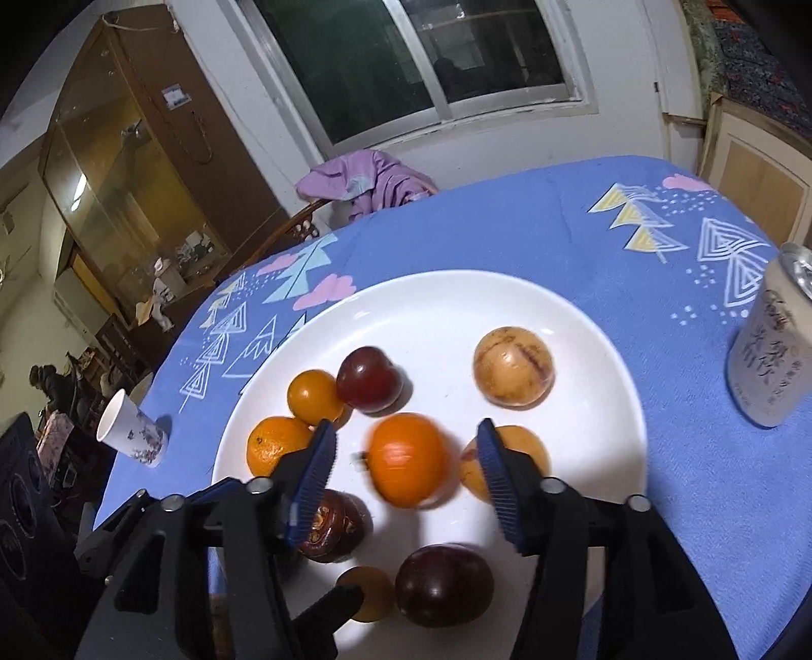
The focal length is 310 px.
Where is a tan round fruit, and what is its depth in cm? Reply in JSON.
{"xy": [514, 372], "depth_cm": 14.5}
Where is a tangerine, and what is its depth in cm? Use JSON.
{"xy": [407, 455], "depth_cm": 12.5}
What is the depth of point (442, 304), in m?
0.219
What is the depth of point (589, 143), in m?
0.830
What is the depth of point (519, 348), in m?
0.147
